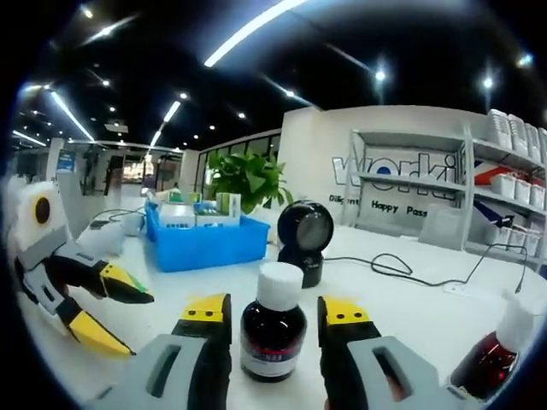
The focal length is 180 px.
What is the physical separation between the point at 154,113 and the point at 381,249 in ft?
18.114

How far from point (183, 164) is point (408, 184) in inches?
264.80

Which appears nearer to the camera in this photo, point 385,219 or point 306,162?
point 385,219

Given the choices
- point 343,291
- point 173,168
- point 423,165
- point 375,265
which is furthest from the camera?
point 173,168

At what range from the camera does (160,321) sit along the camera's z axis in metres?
0.133

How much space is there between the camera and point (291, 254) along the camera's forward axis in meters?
0.284

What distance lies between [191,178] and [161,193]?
6.327 metres

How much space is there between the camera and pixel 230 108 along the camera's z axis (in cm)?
366.9

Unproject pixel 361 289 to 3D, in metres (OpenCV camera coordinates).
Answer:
(0.141, 0.138, 0.276)

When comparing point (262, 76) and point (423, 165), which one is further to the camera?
point (262, 76)

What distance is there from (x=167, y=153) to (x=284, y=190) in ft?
21.435

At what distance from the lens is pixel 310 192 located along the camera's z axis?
2954 mm

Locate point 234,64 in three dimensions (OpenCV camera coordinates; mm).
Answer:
(-756, -2383, 2143)

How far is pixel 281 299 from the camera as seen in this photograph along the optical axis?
0.319 ft

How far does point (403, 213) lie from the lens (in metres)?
2.044

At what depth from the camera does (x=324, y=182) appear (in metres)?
2.869

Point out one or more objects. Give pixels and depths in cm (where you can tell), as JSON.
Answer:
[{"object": "brown medicine bottle", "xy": [272, 332], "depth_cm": 9.1}, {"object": "white table", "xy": [411, 299], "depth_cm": 22.5}, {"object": "plant", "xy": [249, 179], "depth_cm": 57.0}, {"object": "cable", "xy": [402, 268]}]

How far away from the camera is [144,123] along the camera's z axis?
386.1 centimetres
